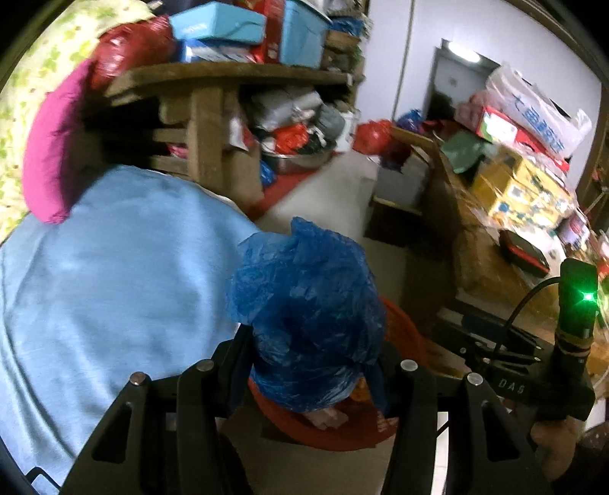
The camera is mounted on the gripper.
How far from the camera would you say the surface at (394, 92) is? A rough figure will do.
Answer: 164 cm.
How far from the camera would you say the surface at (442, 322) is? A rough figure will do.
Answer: 17 cm.
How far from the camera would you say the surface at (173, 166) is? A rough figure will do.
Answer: 64 cm.
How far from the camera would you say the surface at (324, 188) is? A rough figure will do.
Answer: 128 cm.
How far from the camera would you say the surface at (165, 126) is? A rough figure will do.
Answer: 62 cm.
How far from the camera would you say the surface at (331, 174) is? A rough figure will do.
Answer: 141 cm.
